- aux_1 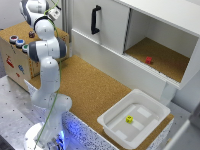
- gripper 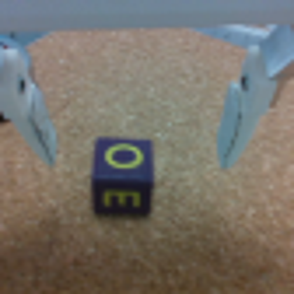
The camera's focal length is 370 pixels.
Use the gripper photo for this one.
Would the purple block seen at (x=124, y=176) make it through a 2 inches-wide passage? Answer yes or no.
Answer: yes
